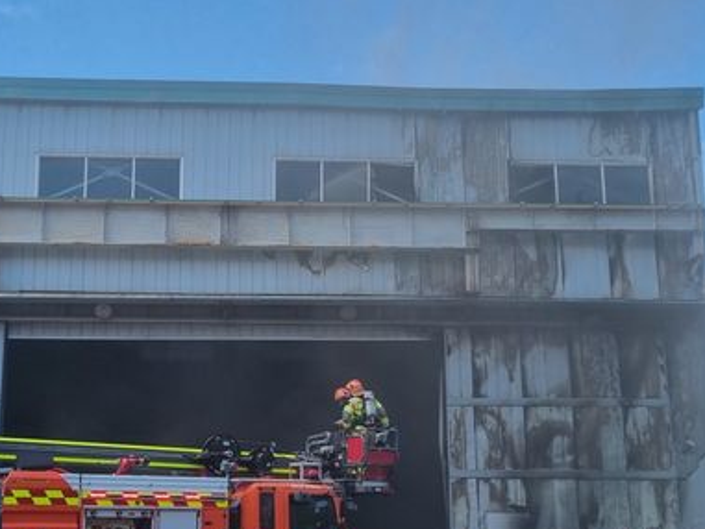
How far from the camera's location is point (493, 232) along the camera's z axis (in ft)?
51.7

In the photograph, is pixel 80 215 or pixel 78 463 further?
pixel 80 215

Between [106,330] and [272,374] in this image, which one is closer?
[106,330]

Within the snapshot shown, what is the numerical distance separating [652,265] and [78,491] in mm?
10679

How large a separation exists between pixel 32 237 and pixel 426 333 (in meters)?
7.13

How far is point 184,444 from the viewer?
763 inches

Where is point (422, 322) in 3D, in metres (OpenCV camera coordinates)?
(1.24, 1.06, 15.53)

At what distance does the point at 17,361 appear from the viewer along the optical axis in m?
17.2

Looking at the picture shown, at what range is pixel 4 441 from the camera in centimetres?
1182

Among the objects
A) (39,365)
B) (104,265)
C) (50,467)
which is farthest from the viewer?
(39,365)

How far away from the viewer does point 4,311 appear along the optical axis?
1451 cm

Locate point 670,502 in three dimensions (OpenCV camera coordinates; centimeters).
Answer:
(548, 413, 1511)

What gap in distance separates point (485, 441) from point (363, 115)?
6.31 meters

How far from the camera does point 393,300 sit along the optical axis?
15088 mm

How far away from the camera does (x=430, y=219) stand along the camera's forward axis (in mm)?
15624

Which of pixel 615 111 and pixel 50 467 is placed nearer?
pixel 50 467

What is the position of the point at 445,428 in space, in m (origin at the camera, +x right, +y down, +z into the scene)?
(1.64, 2.93, 15.40)

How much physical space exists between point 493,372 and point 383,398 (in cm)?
412

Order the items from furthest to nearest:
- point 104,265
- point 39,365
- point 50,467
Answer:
point 39,365 → point 104,265 → point 50,467

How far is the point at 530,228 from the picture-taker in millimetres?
15823

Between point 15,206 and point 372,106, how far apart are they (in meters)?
6.63

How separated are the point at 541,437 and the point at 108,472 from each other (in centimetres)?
750

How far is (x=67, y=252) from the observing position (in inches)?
577
